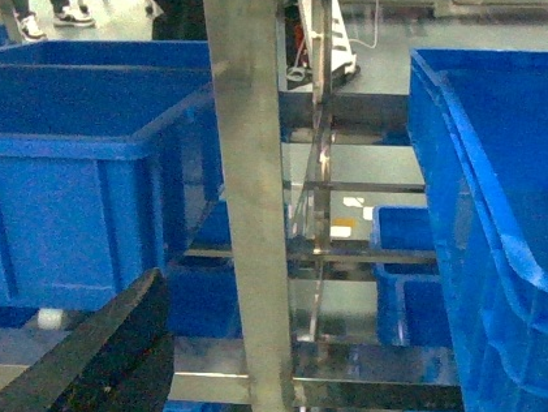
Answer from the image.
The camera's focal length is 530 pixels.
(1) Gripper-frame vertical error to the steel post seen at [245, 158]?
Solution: Shift 10.0 cm down.
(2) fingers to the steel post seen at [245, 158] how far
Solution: Something like 24.0 cm.
